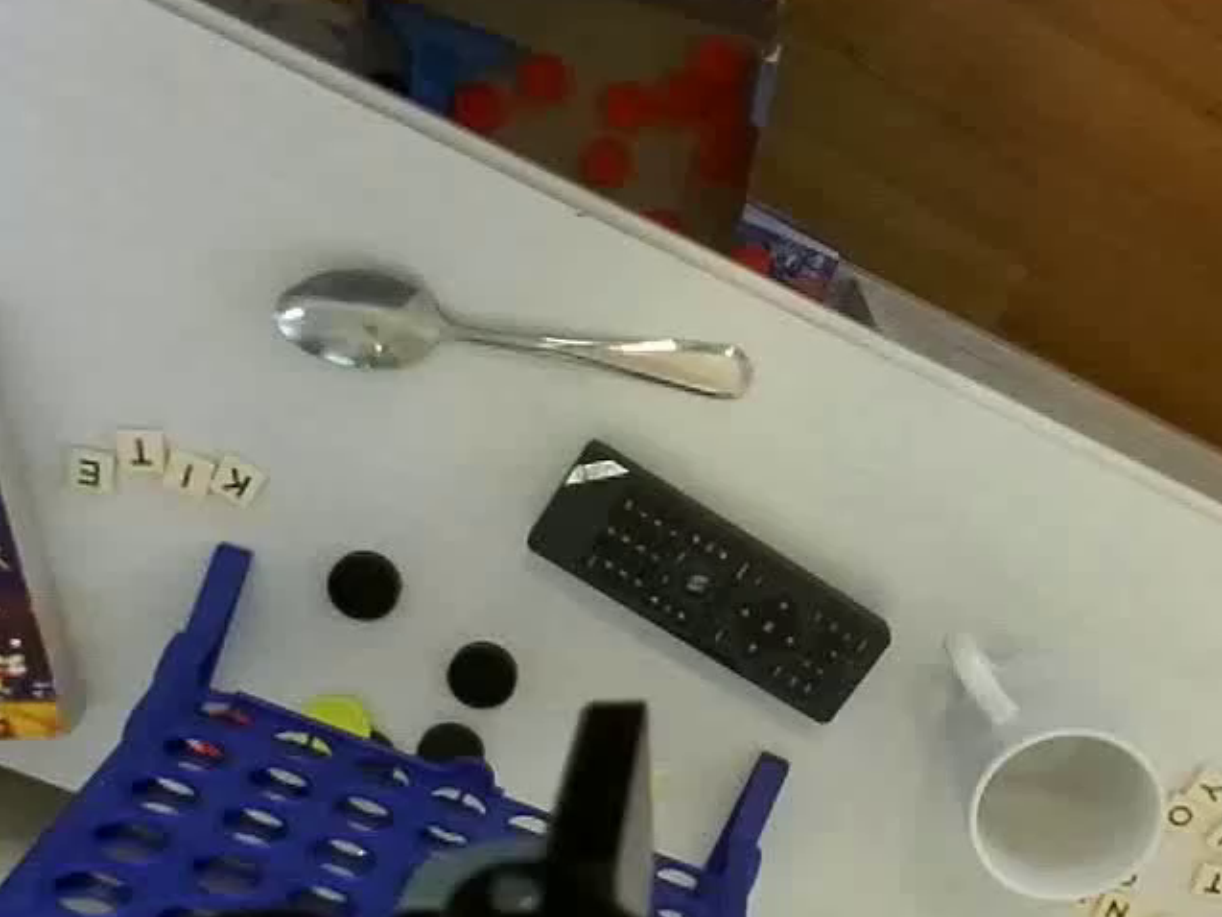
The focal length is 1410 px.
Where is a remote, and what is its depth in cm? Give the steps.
Location: (630, 536)
Edge pixels: (558, 490), (860, 680)
Size in the image = sqrt((860 - 558)**2 + (680 - 490)**2) = 357 px
Physical size ~ 16.0 cm
Distance = focal length * physical size / size in the image = 1410 * 16.0 / 357 = 63.2 cm
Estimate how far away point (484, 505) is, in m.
0.625
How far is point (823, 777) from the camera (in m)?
0.681
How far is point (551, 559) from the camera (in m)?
0.617
